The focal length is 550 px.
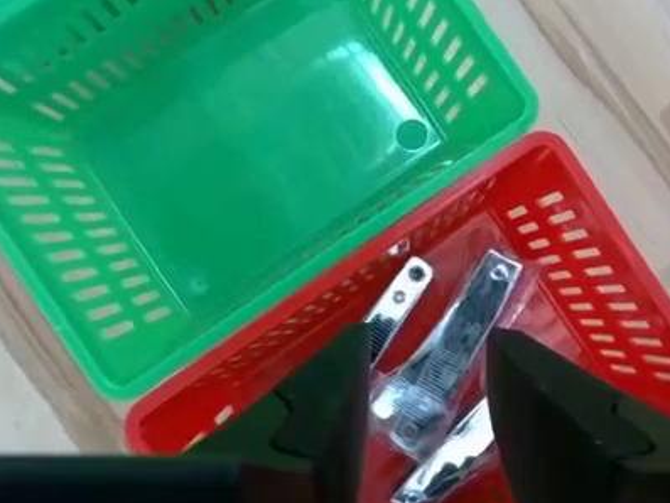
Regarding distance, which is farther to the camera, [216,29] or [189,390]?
[216,29]

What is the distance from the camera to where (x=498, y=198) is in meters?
0.20

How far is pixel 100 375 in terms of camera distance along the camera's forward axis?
159mm

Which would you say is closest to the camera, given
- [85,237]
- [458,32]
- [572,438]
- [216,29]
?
[572,438]

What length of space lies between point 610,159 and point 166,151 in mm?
174

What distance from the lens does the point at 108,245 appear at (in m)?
0.20

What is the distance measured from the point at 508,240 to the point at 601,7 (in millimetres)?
102

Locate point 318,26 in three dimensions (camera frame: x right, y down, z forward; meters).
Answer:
(-0.006, -0.087, 0.214)

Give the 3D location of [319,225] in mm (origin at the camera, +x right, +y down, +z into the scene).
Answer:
(-5, -10, 213)

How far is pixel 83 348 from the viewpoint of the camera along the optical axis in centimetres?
16.0

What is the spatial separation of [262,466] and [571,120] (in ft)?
0.69

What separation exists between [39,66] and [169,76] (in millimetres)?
46

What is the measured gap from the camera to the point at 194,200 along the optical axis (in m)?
0.21

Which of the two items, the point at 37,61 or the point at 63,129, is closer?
the point at 37,61

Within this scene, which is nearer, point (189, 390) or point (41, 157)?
point (189, 390)

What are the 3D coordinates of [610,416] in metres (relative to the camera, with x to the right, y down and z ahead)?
(0.034, 0.021, 0.066)

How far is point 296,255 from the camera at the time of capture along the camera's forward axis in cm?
21.0

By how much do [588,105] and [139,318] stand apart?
0.612 ft

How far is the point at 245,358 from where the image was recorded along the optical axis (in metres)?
0.18

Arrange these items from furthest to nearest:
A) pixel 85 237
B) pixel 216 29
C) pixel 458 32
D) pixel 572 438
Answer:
pixel 216 29 → pixel 85 237 → pixel 458 32 → pixel 572 438

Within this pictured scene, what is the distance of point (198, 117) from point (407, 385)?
12.9 centimetres

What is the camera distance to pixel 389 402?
0.20 m

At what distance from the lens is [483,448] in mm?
199
